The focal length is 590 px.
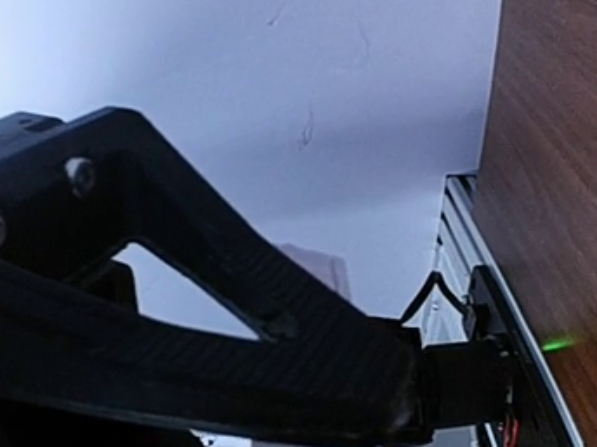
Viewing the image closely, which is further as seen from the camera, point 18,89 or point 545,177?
point 18,89

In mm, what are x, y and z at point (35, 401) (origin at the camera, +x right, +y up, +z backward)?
(-35, -24, -72)

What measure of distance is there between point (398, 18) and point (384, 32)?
17mm

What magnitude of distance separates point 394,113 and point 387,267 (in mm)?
182

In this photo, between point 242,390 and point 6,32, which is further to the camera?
point 6,32

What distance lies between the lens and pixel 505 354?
0.393m

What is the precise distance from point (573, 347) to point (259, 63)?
333 millimetres

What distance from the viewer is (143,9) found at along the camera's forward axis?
45.6 centimetres

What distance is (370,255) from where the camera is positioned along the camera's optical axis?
2.021 ft

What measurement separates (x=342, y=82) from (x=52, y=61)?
0.257 meters

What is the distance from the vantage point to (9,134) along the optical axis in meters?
0.104

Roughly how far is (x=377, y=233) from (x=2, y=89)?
39.4cm

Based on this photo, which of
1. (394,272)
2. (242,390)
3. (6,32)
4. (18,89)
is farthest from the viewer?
(394,272)

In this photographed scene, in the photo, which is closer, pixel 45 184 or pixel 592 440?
pixel 45 184

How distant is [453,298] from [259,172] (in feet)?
0.696

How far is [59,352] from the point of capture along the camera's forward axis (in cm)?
6.9

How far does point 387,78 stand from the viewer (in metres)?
0.499

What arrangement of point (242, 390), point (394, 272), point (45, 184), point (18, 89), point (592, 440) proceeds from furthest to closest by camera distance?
point (394, 272)
point (18, 89)
point (592, 440)
point (45, 184)
point (242, 390)

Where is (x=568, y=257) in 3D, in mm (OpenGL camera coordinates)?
(163, -21, -331)

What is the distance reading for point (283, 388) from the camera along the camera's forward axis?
0.223 ft

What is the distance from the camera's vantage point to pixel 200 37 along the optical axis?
473 mm

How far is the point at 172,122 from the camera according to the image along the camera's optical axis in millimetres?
518

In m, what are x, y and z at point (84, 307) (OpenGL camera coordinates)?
(-0.028, -0.011, -0.072)
